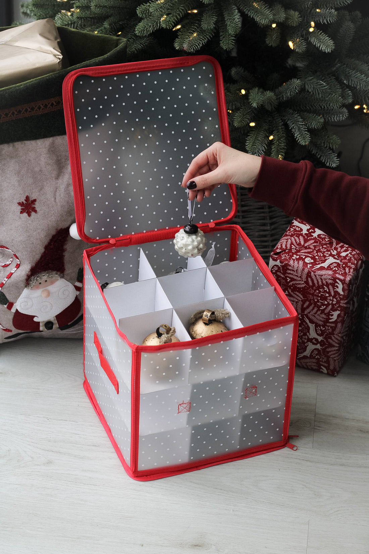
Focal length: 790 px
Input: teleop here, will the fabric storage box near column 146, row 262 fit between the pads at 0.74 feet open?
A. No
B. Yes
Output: A. No
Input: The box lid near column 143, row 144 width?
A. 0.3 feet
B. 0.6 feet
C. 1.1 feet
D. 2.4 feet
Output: C. 1.1 feet
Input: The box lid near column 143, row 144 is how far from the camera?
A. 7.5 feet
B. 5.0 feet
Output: B. 5.0 feet
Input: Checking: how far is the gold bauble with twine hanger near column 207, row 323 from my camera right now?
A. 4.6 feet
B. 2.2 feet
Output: A. 4.6 feet
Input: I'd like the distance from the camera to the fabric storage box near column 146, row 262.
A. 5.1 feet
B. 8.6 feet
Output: A. 5.1 feet
